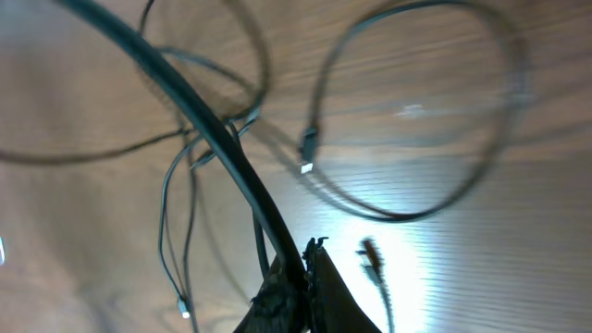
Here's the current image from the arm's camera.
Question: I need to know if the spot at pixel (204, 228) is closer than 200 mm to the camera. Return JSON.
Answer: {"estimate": false}

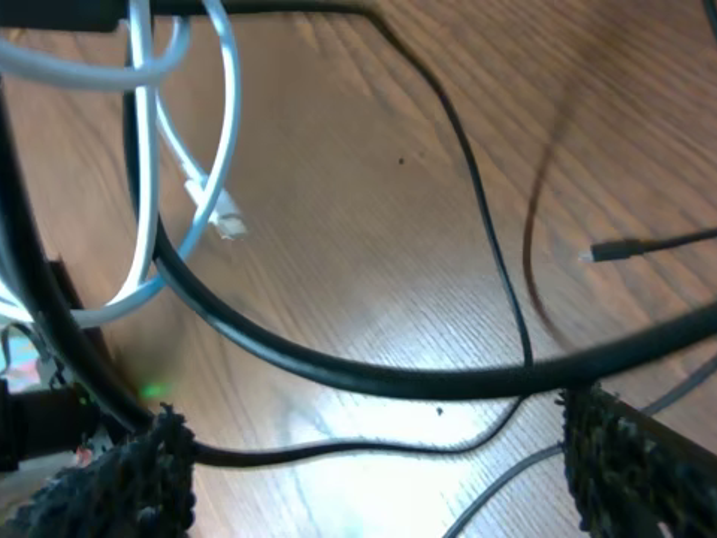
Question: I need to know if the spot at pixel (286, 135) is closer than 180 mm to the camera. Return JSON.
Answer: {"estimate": false}

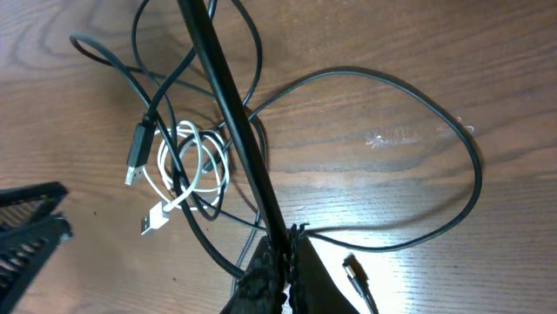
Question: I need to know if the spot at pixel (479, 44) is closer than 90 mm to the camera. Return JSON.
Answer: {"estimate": false}

